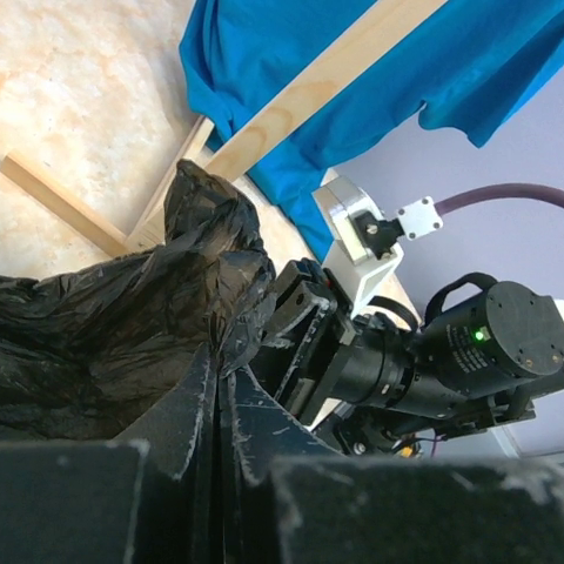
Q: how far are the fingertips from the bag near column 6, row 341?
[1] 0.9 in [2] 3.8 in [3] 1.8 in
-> 2
